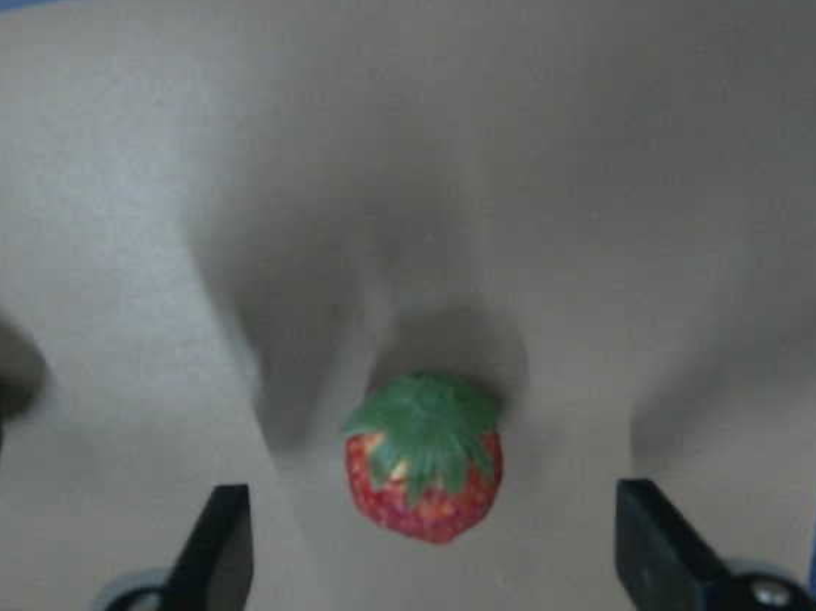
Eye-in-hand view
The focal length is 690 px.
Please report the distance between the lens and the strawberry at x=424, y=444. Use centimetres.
about 12.3 centimetres
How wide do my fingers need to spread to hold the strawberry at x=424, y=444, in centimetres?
about 2.9 centimetres
